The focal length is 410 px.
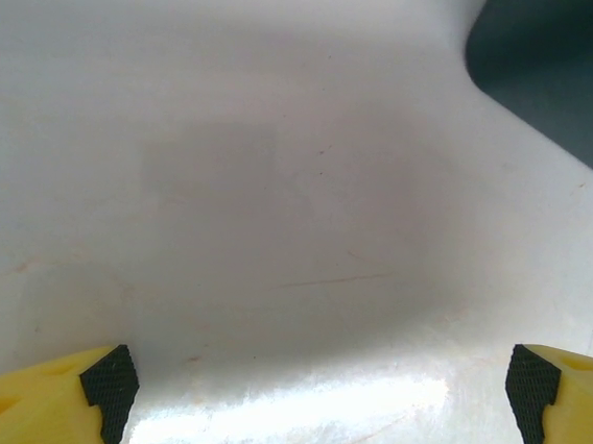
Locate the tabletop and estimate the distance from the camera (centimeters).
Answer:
(290, 226), 10.1 centimeters

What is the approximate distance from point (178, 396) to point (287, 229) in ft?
0.159

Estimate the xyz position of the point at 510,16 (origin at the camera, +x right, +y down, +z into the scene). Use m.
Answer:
(0.047, -0.045, 0.087)

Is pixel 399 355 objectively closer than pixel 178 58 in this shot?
No

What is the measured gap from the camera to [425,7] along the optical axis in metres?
0.100

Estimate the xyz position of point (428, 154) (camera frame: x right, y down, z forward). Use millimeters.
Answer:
(34, -17, 105)

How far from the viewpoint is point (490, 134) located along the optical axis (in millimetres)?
108

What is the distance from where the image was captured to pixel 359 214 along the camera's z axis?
10.4 cm

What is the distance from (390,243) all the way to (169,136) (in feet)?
0.197

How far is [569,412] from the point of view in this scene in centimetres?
7.1

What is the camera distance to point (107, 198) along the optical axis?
0.092m

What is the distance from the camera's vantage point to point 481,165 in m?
0.109

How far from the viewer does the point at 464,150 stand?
107 mm

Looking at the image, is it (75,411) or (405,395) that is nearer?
(75,411)

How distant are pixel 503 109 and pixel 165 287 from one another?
0.098 metres

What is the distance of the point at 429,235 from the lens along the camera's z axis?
108 millimetres

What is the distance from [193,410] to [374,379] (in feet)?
0.155
